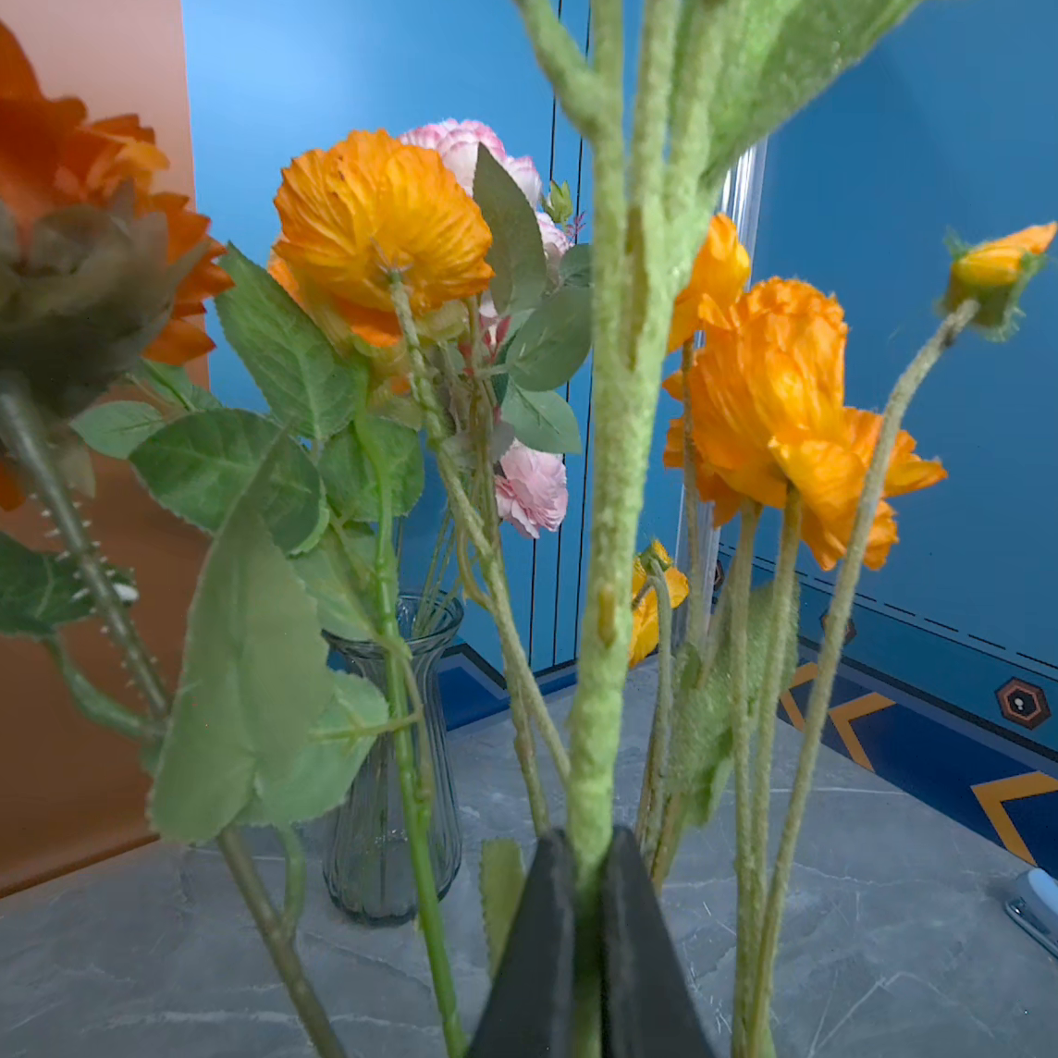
Relative to the blue stapler, is the camera's pointing error a rightward one?
[a] no
[b] yes
[a]
Which way must the camera pan, left or right, for the blue stapler to leave the frame without ever passing the middle?
[a] left
[b] right
[a]
In a top-to-bottom list of what's in the photo, would the orange-yellow flower at (379, 215) be placed after the blue stapler?
[a] no
[b] yes
[a]
If they were exactly equal in size, which would fill less of the frame: the blue stapler or the orange-yellow flower at (379, 215)?
[a] the blue stapler
[b] the orange-yellow flower
[a]
With only the camera's flash as light, would the orange-yellow flower at (379, 215) receive less flash light than the blue stapler?
[a] no
[b] yes
[a]
